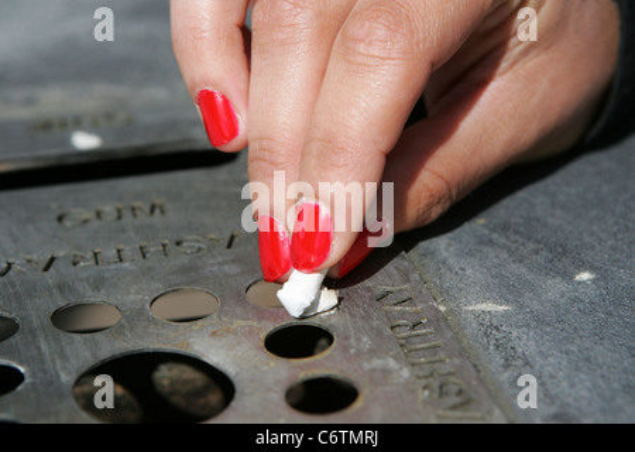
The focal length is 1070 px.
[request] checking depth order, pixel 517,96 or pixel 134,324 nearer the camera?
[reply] pixel 134,324
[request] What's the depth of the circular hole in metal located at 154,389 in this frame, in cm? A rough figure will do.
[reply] 22
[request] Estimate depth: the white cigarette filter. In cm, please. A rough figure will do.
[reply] 19
